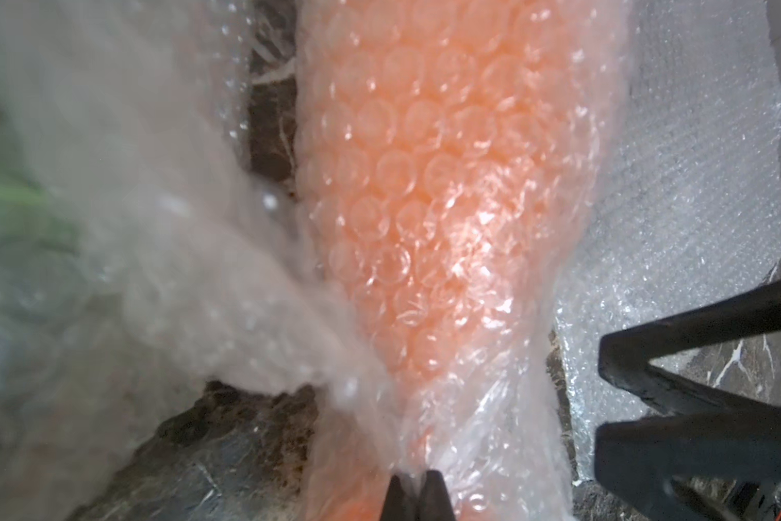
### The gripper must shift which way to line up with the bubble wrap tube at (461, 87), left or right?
Right.

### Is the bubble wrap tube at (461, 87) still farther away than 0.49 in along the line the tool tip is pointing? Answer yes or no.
Yes.

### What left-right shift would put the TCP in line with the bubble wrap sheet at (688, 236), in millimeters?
219 mm to the right.

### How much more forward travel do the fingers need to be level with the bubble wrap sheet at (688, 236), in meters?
0.204 m.

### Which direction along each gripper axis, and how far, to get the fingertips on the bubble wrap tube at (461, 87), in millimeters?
11 mm to the right; 92 mm up; 29 mm forward.

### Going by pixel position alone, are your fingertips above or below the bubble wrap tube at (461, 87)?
Below.

